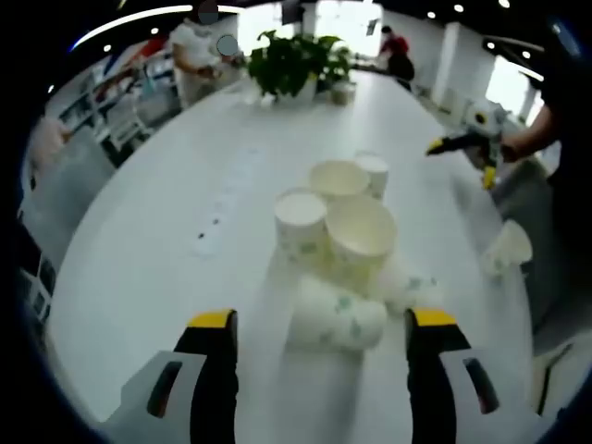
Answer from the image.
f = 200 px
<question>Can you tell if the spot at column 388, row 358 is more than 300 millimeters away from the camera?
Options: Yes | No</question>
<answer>No</answer>
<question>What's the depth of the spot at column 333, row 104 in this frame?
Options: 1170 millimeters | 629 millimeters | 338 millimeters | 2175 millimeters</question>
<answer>629 millimeters</answer>
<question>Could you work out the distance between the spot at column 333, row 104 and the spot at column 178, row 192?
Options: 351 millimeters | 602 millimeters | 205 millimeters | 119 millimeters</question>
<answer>602 millimeters</answer>
